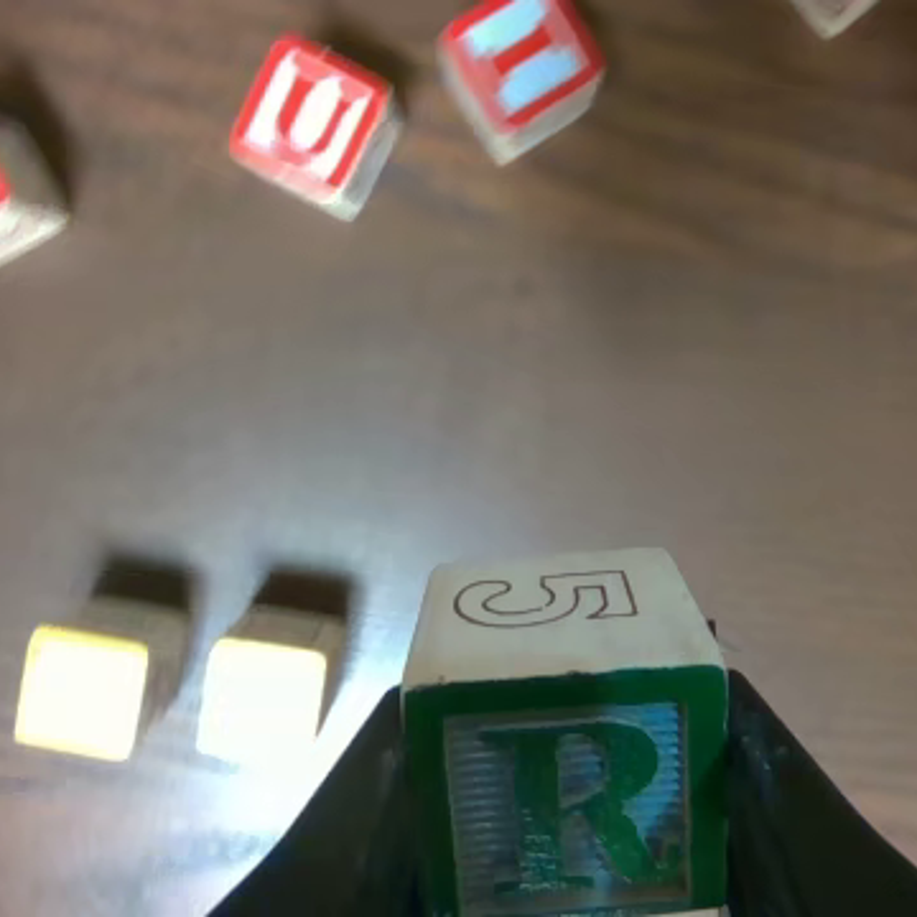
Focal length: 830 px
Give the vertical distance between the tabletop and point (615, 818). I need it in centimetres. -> Its height is 17.0 cm.
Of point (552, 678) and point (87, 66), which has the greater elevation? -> Point (552, 678) is higher.
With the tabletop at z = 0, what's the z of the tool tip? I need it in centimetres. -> The drop is 15.3 cm.
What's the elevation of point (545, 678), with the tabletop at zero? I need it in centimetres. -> It's 17.1 cm up.
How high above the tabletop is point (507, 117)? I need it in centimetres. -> It's 3.1 cm up.
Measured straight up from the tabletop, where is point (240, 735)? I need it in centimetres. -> It's 3.0 cm up.
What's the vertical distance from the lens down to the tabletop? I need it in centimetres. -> It's 24.3 cm up.
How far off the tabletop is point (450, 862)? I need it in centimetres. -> It's 16.9 cm up.
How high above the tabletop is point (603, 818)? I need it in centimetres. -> Its height is 17.0 cm.
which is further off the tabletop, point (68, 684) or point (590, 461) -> Point (68, 684) is higher.
